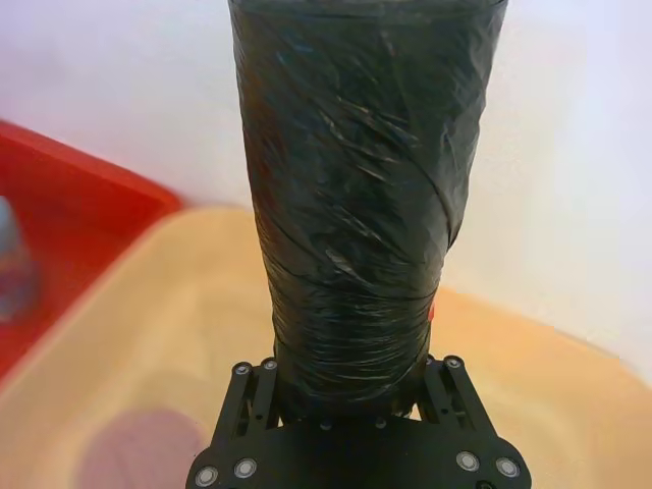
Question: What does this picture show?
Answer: A close-up of a dark gripper with a large object in shiny, wrinkled black plastic in front of it, with blurry red and tan containers behind.

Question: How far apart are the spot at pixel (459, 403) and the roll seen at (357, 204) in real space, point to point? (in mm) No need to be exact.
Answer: Roughly 84 mm.

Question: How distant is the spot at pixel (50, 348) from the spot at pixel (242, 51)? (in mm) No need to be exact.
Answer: Roughly 179 mm.

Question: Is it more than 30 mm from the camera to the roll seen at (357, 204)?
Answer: Yes.

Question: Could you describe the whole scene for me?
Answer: A tall shape covered in crinkled black plastic fills the middle of the view, above a black mechanical base with metal fasteners. Behind it, out of focus, are a tan bin-like surface with a round pinkish item in it and a red container on the left holding something greyish. The background at the top is a pale, plain surface.

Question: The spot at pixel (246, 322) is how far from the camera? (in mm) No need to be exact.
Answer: Roughly 297 mm.

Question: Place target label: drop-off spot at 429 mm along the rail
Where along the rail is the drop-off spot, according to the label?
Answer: The label puts the drop-off spot at 429 mm along the rail.

